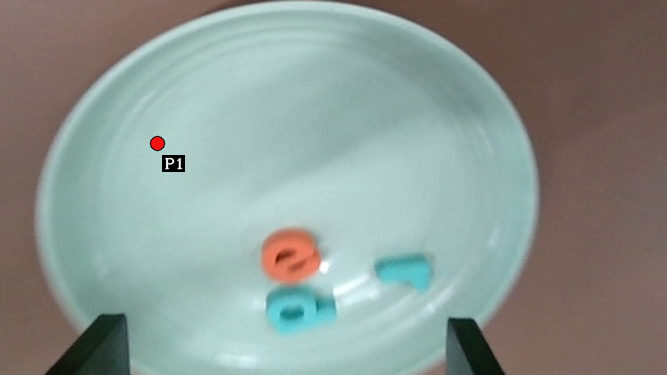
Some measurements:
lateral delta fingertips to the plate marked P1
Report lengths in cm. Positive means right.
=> -5.8
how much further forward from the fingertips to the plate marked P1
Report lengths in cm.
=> 6.4
